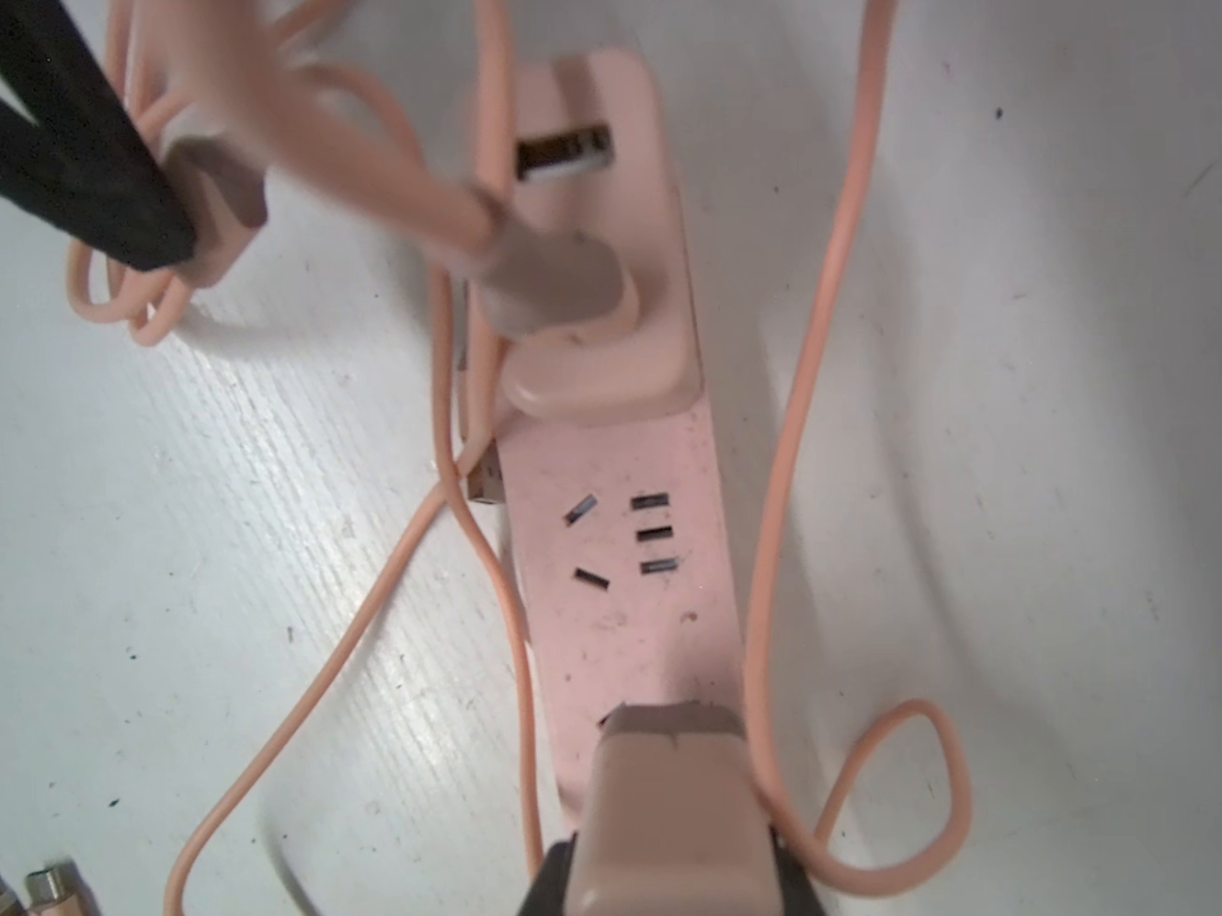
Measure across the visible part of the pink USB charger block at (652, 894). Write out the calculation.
Actual size ~ 2.5 cm
Edge pixels: (565, 894), (781, 894)
Size in the image = 781 - 565 = 216 px
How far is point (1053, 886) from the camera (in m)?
0.172
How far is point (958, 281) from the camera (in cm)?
15.0
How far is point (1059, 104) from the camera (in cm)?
14.5
